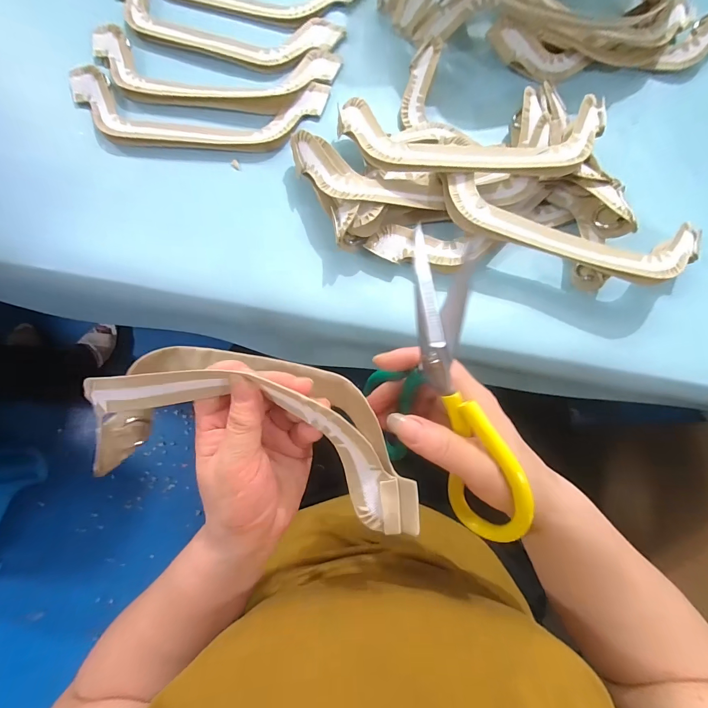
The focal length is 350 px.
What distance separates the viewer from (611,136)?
0.365 m

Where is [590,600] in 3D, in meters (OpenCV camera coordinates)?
(0.165, 0.172, 0.242)

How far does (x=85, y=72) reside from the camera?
366mm

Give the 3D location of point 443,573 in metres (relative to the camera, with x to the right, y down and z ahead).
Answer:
(0.074, 0.181, 0.284)

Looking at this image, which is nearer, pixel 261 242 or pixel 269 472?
pixel 269 472

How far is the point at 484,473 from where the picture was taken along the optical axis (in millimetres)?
194

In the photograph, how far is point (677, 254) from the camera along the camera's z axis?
0.292 meters

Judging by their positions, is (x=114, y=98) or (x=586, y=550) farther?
(x=114, y=98)

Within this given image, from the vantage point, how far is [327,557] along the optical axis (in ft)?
1.045

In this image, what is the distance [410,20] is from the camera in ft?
1.224

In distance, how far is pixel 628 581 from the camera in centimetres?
23.3

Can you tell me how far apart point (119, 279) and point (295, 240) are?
0.185m

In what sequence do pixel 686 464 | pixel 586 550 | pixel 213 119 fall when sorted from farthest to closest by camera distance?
pixel 686 464, pixel 213 119, pixel 586 550

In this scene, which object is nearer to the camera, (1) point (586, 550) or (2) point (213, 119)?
(1) point (586, 550)

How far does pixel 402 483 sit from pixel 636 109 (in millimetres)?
458

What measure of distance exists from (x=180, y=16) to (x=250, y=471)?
50.5 cm

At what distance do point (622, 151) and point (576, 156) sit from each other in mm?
115

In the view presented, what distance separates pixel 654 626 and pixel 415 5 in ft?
1.903

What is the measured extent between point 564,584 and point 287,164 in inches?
17.05

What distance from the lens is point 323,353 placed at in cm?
37.4

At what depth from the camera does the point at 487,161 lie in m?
0.302

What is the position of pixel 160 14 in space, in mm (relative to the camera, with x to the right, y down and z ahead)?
(-217, -383, 390)

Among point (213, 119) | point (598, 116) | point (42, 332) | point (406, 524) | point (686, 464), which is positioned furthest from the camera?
point (42, 332)
